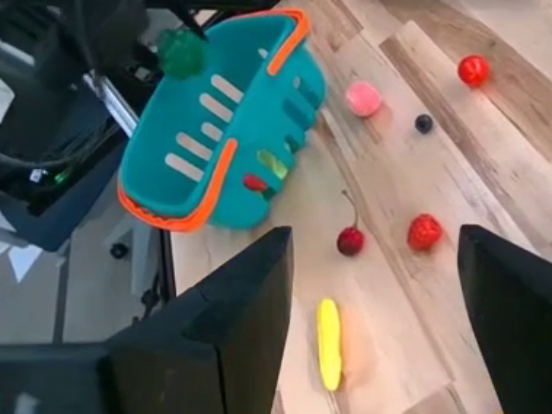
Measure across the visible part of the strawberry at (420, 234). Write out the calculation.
True size ≈ 2.7 cm
Endpoints: (410, 245), (436, 220)
Size in pixels = √((436 − 410)² + (245 − 220)²) = 36 px
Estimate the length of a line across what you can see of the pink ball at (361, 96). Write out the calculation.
True size ≈ 3.5 cm
Endpoints: (354, 82), (371, 114)
Size in pixels = √((371 − 354)² + (114 − 82)²) = 36 px
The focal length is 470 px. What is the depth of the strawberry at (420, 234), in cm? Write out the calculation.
Depth = focal length × true size / size in pixels = 470 × 2.7 / 36 = 35.2 cm
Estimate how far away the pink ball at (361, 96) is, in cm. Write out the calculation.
Depth = focal length × true size / size in pixels = 470 × 3.5 / 36 = 45.7 cm
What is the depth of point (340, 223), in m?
0.413
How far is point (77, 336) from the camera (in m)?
2.073
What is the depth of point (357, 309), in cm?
36.3
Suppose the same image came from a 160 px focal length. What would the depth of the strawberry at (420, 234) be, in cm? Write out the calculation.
Depth = focal length × true size / size in pixels = 160 × 2.7 / 36 = 12.0 cm
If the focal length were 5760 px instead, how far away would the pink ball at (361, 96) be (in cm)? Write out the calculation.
Depth = focal length × true size / size in pixels = 5760 × 3.5 / 36 = 560.0 cm
